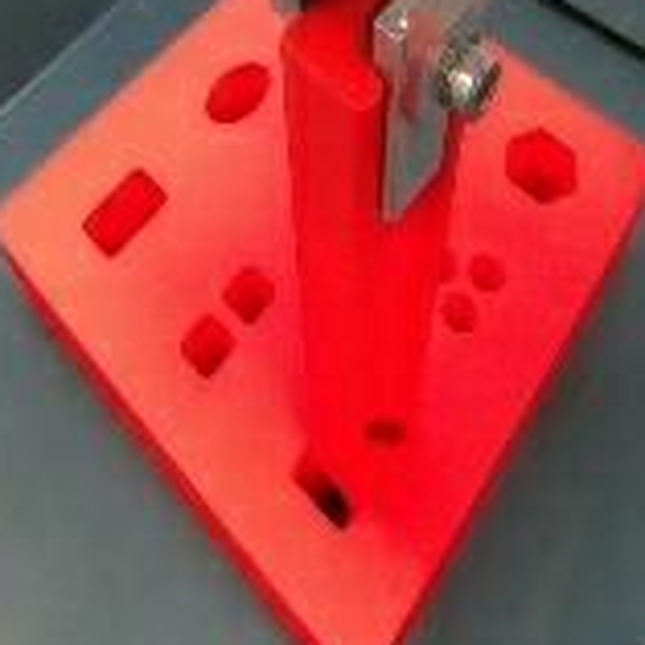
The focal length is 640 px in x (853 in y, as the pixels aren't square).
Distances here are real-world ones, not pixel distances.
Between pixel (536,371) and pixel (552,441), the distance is 5.2cm.
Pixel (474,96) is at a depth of 10.9cm.
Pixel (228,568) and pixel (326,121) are 19.2cm apart.
